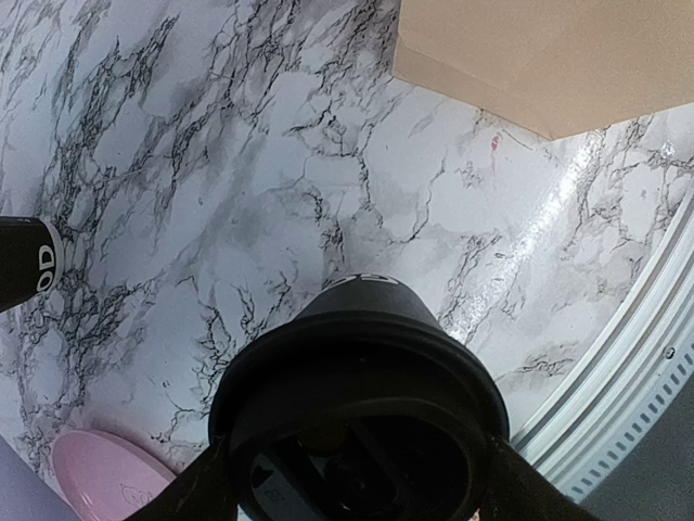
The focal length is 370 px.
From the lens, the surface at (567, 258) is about 21.2 centimetres away.
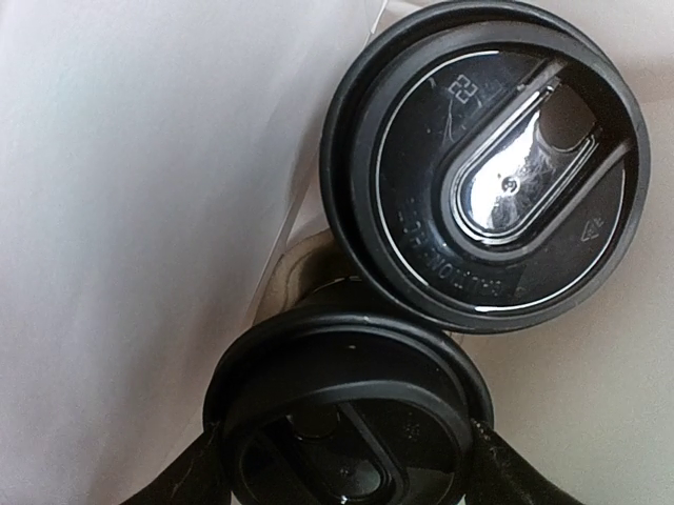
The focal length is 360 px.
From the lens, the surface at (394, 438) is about 7.8 centimetres away.
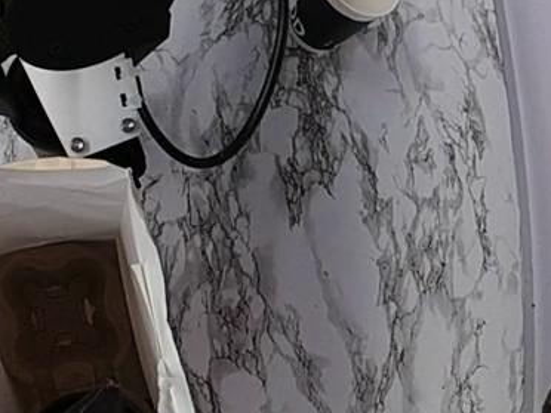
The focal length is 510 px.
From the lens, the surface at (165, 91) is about 46.9 centimetres away.
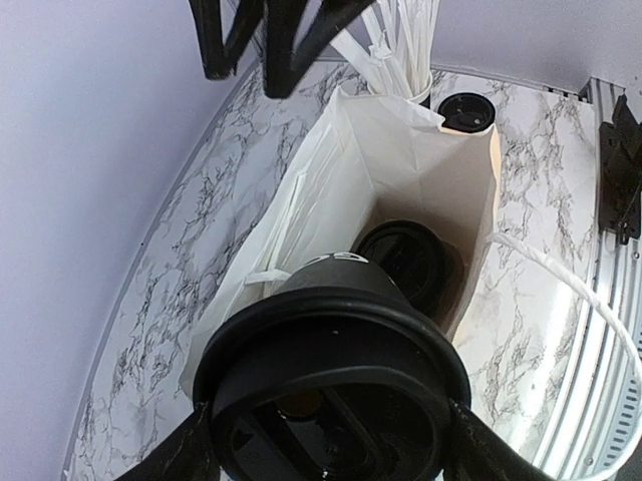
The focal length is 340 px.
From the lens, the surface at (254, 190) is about 55.2 centimetres away.
